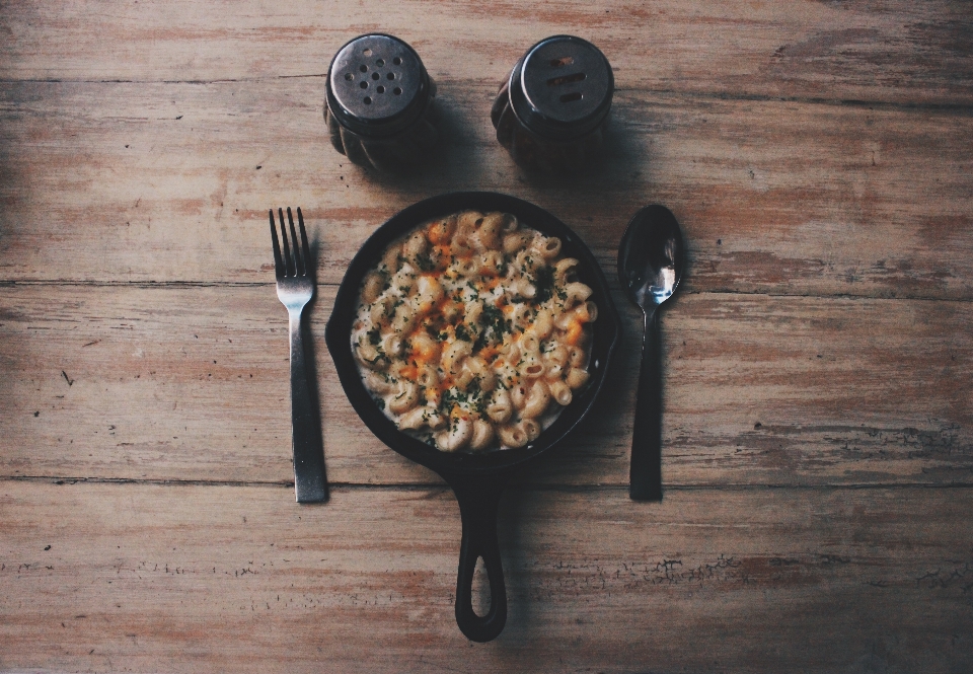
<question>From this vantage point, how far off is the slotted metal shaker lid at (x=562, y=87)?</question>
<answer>Roughly 48.1 cm.</answer>
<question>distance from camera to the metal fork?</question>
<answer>That's 53.4 cm.</answer>
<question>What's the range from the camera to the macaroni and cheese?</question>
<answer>I'd estimate 51.8 cm.</answer>
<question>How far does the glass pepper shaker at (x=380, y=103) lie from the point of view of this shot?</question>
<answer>About 48.3 cm from the camera.</answer>
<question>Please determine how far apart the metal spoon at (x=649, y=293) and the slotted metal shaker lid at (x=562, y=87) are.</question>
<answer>It's about 14.2 cm.</answer>
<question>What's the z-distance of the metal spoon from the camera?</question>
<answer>That's 54.5 cm.</answer>
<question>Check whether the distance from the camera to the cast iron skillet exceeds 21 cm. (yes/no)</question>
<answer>yes</answer>
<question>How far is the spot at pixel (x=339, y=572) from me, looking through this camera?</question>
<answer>Roughly 54.4 cm.</answer>
